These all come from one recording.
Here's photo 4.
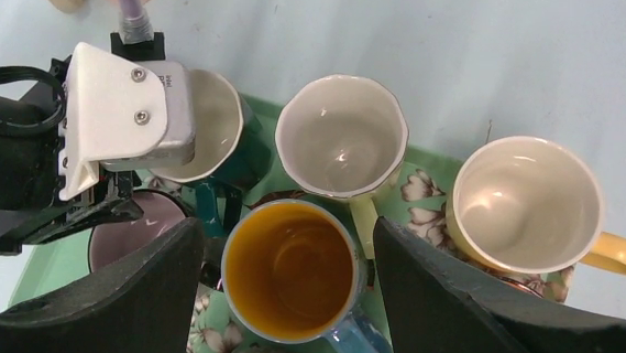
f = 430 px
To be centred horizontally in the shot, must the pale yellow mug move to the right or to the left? Left.
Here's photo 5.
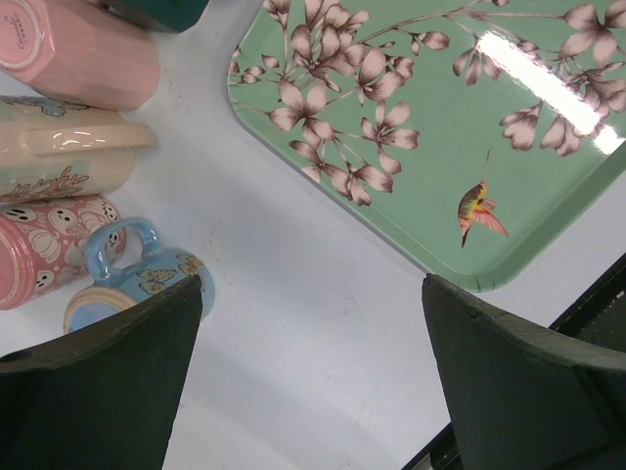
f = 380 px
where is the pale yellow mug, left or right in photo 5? Left.
